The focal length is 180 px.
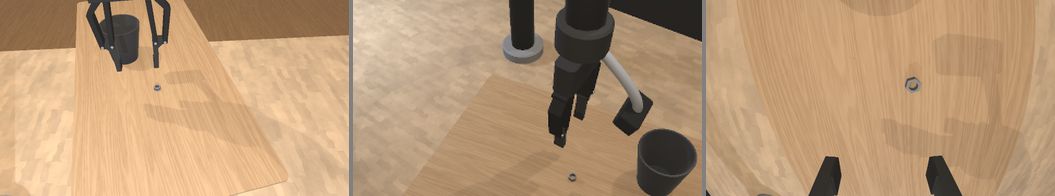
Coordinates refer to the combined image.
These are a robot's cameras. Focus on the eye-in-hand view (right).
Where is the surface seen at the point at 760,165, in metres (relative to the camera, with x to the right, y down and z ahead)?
(-0.181, 0.101, 0.220)

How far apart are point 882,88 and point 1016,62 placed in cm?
15.3

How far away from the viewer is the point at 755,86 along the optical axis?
17.1 centimetres

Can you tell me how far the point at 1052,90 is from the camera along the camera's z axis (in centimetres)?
17.9

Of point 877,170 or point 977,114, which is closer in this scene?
point 977,114

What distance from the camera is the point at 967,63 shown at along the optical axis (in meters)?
0.17

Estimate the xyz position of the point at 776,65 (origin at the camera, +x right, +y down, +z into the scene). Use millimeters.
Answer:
(-104, -33, 161)

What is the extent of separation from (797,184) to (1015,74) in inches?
12.83

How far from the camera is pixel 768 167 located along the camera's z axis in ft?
0.73

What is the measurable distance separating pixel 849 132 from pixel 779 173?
0.14m

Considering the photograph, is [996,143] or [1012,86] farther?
[996,143]

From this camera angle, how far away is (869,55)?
0.16m

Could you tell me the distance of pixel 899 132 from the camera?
194 mm

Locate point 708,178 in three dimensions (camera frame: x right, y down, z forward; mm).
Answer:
(-390, 183, 252)

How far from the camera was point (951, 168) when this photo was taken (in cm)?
22.1

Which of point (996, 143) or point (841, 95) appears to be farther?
point (996, 143)

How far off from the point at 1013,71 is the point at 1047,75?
0.07 m

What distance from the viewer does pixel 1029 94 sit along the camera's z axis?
0.18m

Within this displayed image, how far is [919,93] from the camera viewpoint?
0.579ft

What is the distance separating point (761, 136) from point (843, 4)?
0.614 ft

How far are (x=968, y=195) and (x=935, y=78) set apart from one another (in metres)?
0.22
